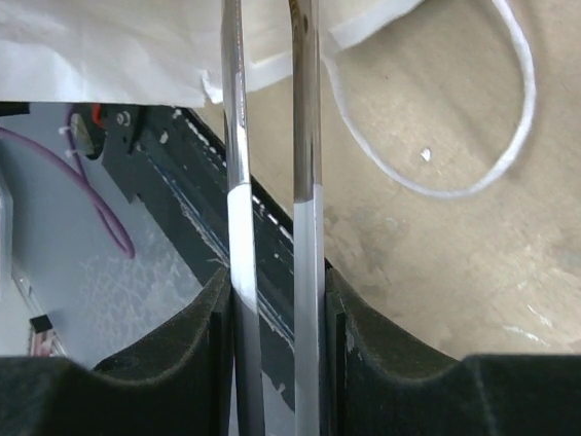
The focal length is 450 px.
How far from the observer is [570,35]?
17.9cm

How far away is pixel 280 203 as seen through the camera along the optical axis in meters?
0.311

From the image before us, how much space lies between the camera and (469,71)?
0.209m

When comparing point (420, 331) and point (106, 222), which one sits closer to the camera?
point (420, 331)

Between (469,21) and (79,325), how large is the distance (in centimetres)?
61.5

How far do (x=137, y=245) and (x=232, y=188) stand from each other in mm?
356

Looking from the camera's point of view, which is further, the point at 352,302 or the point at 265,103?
the point at 265,103

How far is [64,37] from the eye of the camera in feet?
0.643

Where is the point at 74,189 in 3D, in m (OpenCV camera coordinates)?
(-0.263, -0.034, 0.534)

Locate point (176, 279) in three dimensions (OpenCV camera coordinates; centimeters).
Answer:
(-10.7, 5.7, 41.2)

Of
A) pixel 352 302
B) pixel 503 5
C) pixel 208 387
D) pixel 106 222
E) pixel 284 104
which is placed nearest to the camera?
pixel 208 387

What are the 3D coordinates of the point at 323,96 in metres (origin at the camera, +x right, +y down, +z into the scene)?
(0.019, -0.073, 0.267)

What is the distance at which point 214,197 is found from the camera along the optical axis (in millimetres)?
354

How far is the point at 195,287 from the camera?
393mm

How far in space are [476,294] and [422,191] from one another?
6.0cm

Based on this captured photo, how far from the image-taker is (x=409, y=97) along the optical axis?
0.232 m

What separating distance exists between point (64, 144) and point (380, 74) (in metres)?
0.432

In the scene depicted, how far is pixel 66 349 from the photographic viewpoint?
2.242 ft

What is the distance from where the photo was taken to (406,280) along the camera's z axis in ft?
0.836

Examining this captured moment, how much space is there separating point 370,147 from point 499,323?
0.376ft

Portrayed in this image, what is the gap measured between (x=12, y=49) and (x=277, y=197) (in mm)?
176

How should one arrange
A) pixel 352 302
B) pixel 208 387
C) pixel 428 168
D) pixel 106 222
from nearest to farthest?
pixel 208 387
pixel 352 302
pixel 428 168
pixel 106 222

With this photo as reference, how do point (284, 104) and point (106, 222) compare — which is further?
point (106, 222)
